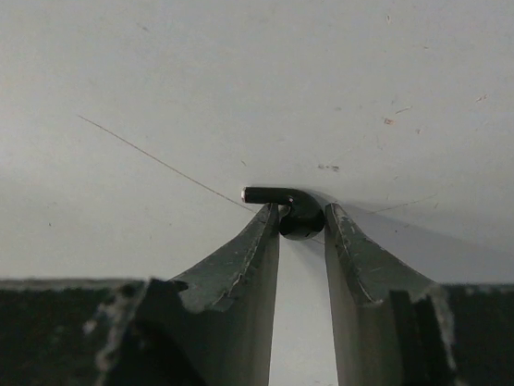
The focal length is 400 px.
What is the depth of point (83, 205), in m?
0.162
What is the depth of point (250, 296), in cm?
6.5
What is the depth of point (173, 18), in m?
0.132
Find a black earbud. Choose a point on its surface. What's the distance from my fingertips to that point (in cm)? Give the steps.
Where the fingertips would meet: pixel (301, 211), depth: about 14.9 cm
Black earbud: pixel (303, 218), depth: about 14.7 cm
Forward = object depth - fingertip depth = 14.7 - 14.9 = -0.2 cm
Right of the fingertips: about 0.1 cm
Down from the fingertips: about 0.2 cm
Total distance = sqrt(forward^2 + right^2 + down^2) = sqrt((-0.2)^2 + 0.1^2 + 0.2^2) = 0.3 cm
